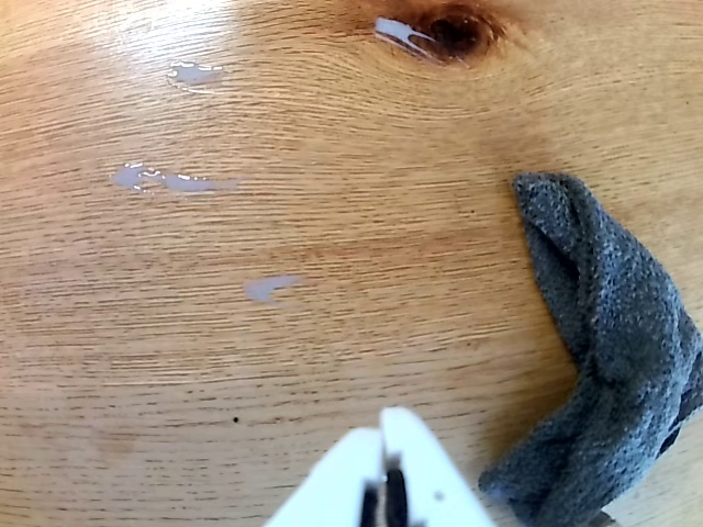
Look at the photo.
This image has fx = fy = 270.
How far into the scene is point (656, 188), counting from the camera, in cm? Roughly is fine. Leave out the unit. 9
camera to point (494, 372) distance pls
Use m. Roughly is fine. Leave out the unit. 0.08
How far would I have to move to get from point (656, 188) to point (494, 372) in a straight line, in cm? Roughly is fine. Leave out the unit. 8
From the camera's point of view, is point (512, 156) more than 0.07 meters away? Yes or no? yes
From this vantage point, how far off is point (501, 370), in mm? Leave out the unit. 84
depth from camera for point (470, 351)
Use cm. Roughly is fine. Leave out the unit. 8
